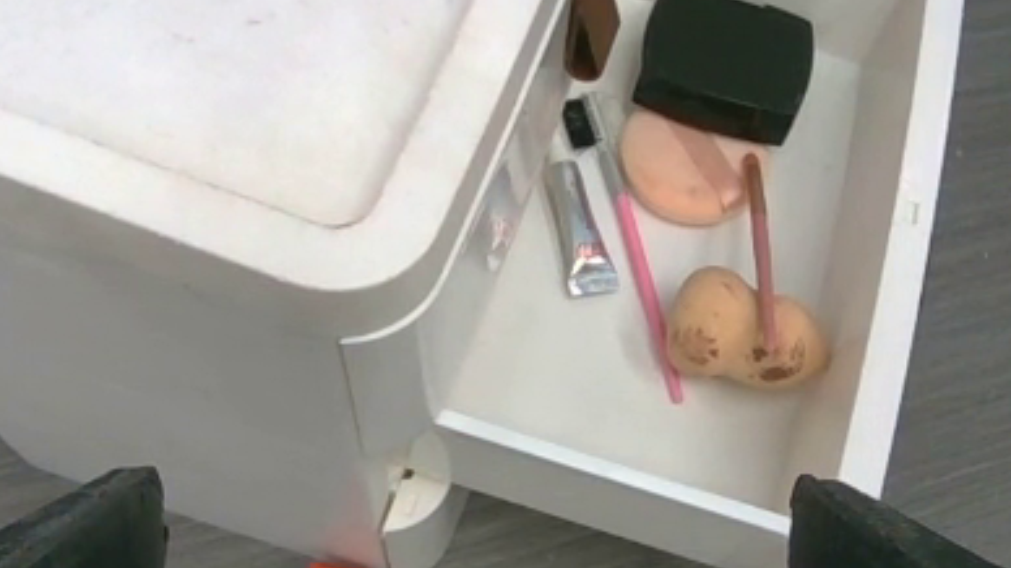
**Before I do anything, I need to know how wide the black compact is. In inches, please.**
Maybe 2.6 inches.

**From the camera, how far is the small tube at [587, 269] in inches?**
The small tube at [587, 269] sits about 16.5 inches away.

